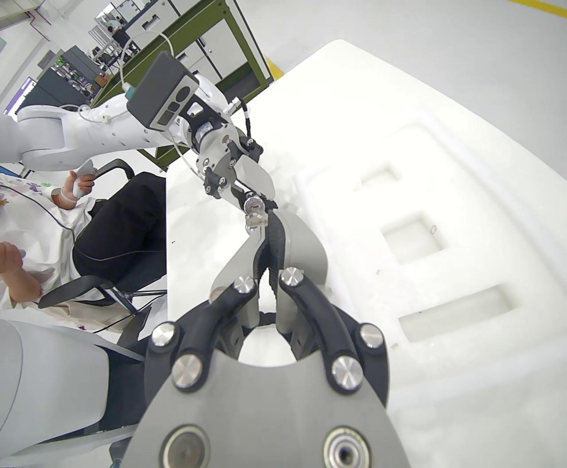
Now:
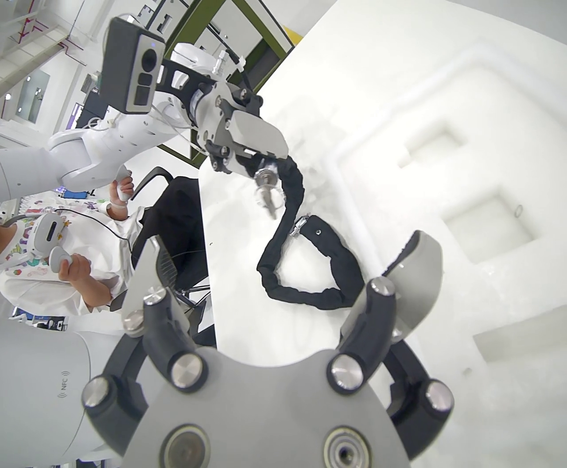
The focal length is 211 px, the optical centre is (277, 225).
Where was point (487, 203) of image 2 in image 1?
[412, 223]
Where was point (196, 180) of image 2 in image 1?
[163, 178]
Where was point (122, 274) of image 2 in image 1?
[59, 267]
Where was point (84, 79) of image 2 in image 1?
[44, 54]
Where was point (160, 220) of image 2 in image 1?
[116, 213]
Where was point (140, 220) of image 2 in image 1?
[89, 212]
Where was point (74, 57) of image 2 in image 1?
[38, 30]
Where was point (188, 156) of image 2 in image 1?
[153, 154]
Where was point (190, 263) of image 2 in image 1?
[141, 263]
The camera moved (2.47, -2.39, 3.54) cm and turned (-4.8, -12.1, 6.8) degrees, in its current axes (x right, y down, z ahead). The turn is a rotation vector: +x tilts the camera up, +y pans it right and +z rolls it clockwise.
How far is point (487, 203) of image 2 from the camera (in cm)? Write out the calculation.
Match in image 1: (412, 223)
Lens distortion: too large to triangulate
Depth by eye ≈ 16.7 cm
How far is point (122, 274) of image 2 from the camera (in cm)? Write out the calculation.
Match in image 1: (59, 267)
Lens distortion: too large to triangulate
Depth by eye ≈ 71.7 cm
